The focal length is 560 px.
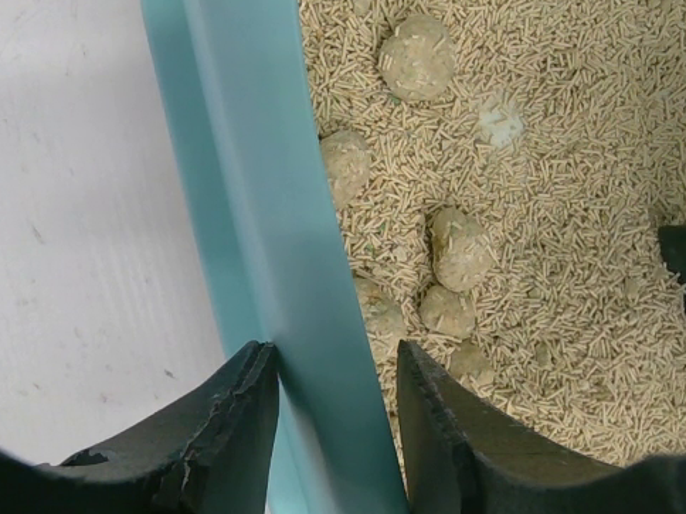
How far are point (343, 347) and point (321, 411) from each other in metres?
0.01

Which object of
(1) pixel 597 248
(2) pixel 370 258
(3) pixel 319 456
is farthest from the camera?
(1) pixel 597 248

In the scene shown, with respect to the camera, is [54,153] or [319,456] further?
[54,153]

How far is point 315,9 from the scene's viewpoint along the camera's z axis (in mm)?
239

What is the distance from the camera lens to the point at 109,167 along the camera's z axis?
25.2 cm

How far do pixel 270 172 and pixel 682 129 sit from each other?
23.2 centimetres

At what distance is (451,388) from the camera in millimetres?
105

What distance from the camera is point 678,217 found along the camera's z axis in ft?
0.88

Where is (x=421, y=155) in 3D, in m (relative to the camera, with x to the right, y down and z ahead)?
(0.034, -0.044, 0.246)

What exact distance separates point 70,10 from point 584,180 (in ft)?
0.79

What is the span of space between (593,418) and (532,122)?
5.63 inches

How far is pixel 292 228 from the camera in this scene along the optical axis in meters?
0.12

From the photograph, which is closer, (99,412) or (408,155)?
(408,155)

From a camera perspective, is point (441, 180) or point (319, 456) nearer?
point (319, 456)

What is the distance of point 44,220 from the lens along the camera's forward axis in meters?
0.25

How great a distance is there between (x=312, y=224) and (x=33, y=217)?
190 mm

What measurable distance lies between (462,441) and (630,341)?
0.22 m

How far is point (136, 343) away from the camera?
0.864 feet

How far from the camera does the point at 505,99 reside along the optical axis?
24.7cm

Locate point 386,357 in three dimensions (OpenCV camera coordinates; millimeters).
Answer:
(18, 43, 236)

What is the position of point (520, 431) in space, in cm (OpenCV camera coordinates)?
(2.8, 2.7, 8.6)

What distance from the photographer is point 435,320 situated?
0.25 m

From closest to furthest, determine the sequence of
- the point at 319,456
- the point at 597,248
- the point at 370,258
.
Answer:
the point at 319,456, the point at 370,258, the point at 597,248
